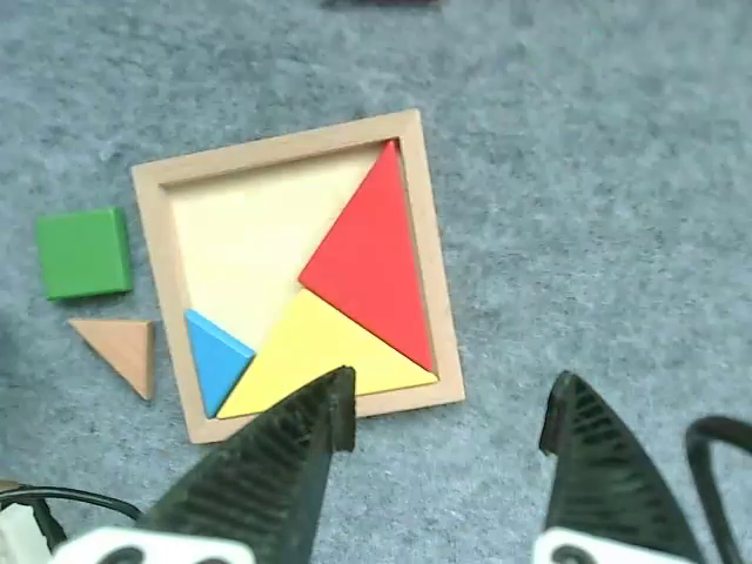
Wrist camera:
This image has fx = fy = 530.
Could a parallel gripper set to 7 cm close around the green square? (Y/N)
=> Y
